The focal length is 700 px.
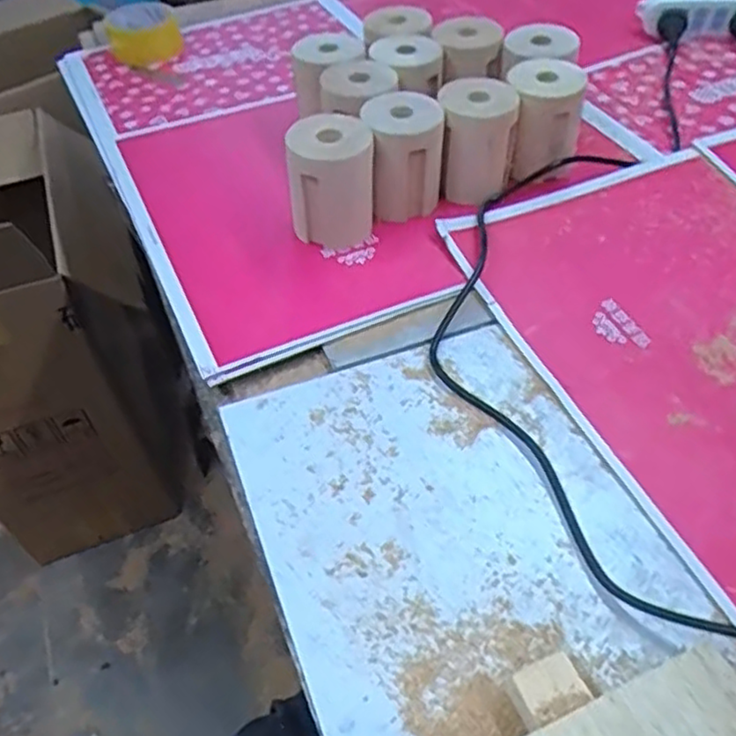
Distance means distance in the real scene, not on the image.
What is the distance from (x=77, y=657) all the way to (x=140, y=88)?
0.90m

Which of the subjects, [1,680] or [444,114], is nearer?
[444,114]

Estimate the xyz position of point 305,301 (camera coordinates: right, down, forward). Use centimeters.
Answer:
(-5.8, -6.1, 64.4)

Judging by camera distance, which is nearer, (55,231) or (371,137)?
(371,137)

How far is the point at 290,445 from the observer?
0.54 meters

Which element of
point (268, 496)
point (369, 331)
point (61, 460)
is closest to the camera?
point (268, 496)

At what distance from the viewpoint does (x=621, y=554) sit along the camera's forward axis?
1.550 ft

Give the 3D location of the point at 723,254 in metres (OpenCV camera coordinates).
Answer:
(0.337, -0.107, 0.666)

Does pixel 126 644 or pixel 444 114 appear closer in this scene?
pixel 444 114

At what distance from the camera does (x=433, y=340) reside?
604 mm

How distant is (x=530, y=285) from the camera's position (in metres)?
0.64

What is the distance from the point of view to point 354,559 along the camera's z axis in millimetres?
474

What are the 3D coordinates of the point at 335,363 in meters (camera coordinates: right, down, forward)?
(-0.027, -0.004, 0.593)

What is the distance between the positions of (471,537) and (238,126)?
0.58 m

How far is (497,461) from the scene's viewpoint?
0.52m

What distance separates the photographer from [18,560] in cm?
126.5

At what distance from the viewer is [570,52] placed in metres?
0.75

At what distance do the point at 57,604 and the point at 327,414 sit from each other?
36.00 inches

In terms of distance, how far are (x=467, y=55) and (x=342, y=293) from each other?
0.31 m

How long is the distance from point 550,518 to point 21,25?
1528 mm

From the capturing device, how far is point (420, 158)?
65.7cm

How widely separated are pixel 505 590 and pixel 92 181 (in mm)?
760

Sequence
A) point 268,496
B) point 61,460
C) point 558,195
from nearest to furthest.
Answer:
1. point 268,496
2. point 558,195
3. point 61,460
